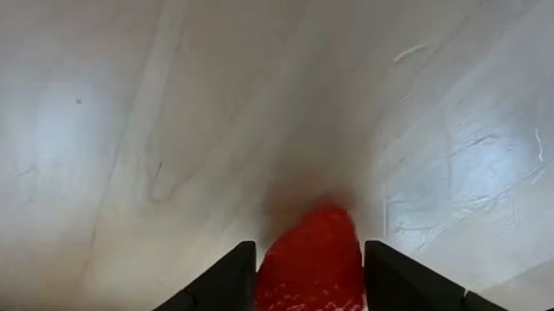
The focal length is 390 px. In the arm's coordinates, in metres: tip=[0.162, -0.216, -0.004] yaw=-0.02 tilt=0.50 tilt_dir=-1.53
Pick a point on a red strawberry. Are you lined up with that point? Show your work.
Red strawberry: at (311, 283)
Where the gripper would land: (299, 255)
Gap right in the image: about 0.002 m
Gap up in the image: about 0.004 m
Image right, in the arm's axes = (cos(yaw), sin(yaw)) = (cos(-0.02), sin(-0.02)) = (1.000, -0.020)
Image up, in the arm's axes = (-sin(yaw), cos(yaw)) = (0.020, 1.000)
Move = gap right * image right + gap up * image up = 0.002 * (1.000, -0.020) + 0.004 * (0.020, 1.000) = (0.002, 0.004) m
Goal = tip + move = (0.162, -0.216) + (0.002, 0.004) = (0.164, -0.212) m
Distance to move = sqrt(0.002^2 + 0.004^2) = 0.004 m
Lined up (within 0.02 m)? 0.004 < 0.02, so yes
